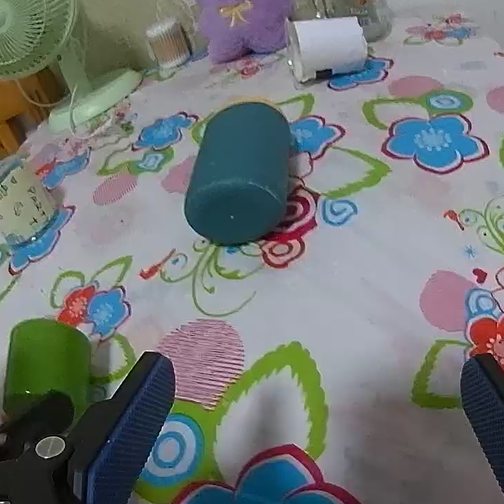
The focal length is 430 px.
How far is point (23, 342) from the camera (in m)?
0.188
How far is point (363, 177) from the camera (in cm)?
29.8
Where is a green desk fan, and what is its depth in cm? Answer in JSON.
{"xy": [12, 21], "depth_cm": 39.1}
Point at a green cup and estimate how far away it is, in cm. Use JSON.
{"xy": [47, 353], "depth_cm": 18.8}
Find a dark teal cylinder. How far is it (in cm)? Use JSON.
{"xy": [237, 193], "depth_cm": 24.4}
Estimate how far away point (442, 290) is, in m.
0.216
